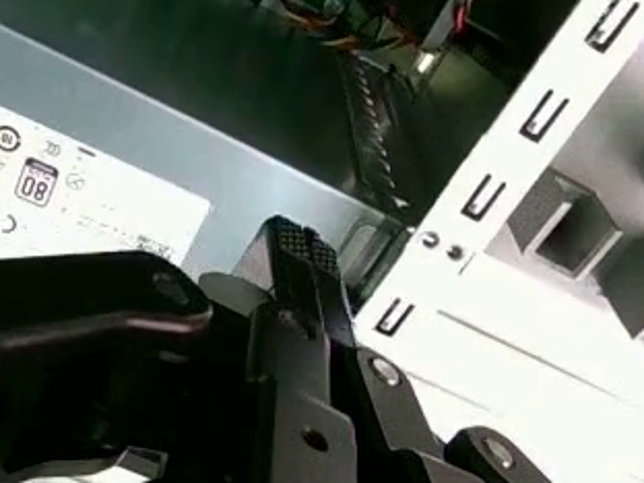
Camera distance of the power supply near (100, 106) (cm)? Just the number.

19.6

Which of the spot at pixel (290, 374) and the spot at pixel (228, 124) is at the greater distance from the camera?

spot at pixel (228, 124)

Please determine whether the spot at pixel (290, 91) is closer to the camera than the spot at pixel (62, 27).

no

Which of the spot at pixel (380, 244) and the spot at pixel (628, 40) is at the front, depth-wise?

spot at pixel (628, 40)

